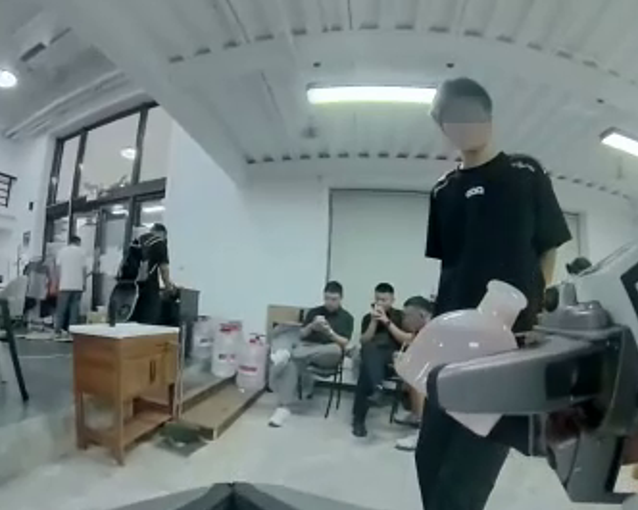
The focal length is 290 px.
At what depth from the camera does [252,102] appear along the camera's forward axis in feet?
8.860

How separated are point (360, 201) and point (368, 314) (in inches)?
63.25

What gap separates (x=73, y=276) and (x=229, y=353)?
3133 mm

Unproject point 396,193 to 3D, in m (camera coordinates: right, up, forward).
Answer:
(0.992, 0.788, 3.921)

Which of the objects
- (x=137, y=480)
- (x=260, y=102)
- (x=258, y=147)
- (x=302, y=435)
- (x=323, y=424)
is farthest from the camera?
(x=258, y=147)

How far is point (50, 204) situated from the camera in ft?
15.461

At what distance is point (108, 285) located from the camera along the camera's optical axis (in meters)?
4.142

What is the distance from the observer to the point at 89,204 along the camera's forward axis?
14.825 feet

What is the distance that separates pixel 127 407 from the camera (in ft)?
4.891

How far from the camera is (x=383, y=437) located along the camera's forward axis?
2024 millimetres

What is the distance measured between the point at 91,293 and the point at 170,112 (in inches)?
150.00

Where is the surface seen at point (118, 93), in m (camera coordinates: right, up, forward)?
(-3.476, 3.355, 4.569)

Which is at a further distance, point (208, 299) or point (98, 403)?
point (208, 299)

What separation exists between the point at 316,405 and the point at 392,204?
2.597m

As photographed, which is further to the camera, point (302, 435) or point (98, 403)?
point (302, 435)

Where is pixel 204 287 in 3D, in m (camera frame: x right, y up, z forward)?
(-1.522, -0.404, 3.706)

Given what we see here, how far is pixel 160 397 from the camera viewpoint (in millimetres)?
1655

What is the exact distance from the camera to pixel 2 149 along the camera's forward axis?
4334 millimetres

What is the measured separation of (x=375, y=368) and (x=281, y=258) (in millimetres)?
1987

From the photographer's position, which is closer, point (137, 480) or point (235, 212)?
point (137, 480)

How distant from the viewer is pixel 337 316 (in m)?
2.743

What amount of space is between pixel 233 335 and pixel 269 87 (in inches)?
92.66

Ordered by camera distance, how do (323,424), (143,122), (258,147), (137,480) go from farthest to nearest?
(143,122) → (258,147) → (323,424) → (137,480)
